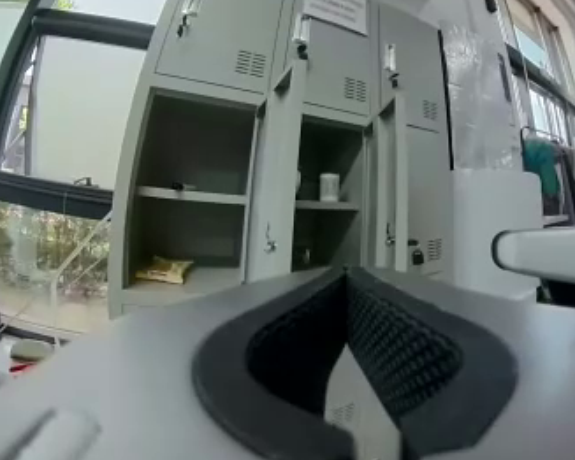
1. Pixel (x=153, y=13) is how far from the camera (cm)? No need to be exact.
About 110 centimeters
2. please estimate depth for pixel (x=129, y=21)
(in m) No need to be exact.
About 1.05 meters
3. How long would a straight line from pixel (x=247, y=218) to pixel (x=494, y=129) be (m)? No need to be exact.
About 1.04 meters
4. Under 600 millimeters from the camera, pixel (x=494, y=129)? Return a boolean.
False
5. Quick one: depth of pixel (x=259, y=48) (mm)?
About 541 millimeters
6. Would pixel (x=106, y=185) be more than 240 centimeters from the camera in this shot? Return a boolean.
False
